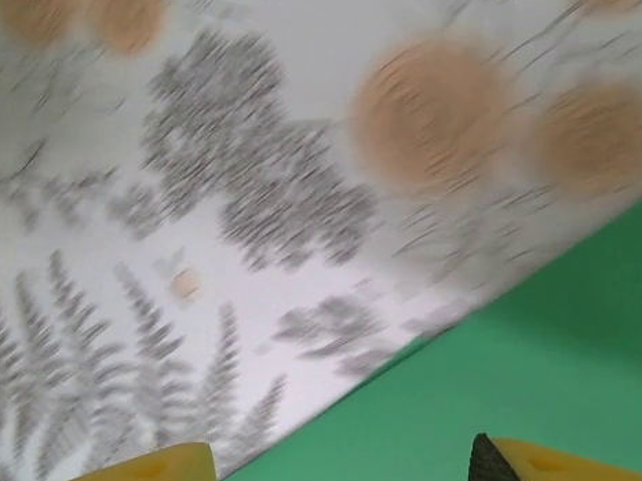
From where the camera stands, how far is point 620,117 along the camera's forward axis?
12.8cm

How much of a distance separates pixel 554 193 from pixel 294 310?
8.0cm

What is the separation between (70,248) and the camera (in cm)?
19.4

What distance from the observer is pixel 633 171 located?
12.7cm

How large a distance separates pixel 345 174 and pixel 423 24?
4.5 centimetres

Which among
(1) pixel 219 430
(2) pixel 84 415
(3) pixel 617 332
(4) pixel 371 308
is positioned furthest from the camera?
(2) pixel 84 415

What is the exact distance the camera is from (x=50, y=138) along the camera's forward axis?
7.63 inches

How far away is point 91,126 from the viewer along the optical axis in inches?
7.35

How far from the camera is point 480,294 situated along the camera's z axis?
143mm

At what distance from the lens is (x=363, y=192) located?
0.501 ft

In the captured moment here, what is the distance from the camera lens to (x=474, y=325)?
0.144 metres

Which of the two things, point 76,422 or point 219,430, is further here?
point 76,422

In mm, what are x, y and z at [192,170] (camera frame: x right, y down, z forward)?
(-41, -22, 173)

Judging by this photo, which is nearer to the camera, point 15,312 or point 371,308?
point 371,308

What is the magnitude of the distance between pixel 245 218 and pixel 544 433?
105 mm

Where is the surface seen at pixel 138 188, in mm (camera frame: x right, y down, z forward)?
(-60, -17, 181)

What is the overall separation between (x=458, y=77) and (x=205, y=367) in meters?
0.117

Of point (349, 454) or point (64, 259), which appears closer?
point (349, 454)

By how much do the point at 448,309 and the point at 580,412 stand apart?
0.043m

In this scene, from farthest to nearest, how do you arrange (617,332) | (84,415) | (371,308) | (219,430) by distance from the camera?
(84,415)
(219,430)
(371,308)
(617,332)

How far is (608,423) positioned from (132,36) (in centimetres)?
18.1

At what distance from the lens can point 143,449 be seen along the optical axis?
0.188 metres

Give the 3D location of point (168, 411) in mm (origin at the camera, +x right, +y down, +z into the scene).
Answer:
(-52, 58, 183)
